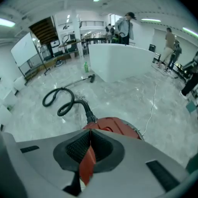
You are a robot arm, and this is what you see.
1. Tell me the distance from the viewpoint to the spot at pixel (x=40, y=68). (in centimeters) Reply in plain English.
The range from the camera to the spot at pixel (x=40, y=68) is 203.0 centimeters.
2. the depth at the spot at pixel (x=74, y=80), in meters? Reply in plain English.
The spot at pixel (x=74, y=80) appears at a camera distance of 1.121 meters.
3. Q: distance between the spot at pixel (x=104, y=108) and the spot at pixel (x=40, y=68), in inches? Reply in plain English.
A string stretched from the spot at pixel (x=104, y=108) to the spot at pixel (x=40, y=68) would measure 153.0 inches.
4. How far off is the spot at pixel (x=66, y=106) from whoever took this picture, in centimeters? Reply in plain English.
The range from the camera to the spot at pixel (x=66, y=106) is 71.1 centimeters.
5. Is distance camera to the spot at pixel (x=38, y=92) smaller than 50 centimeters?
No.
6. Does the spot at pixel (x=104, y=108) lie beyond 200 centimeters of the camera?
No.
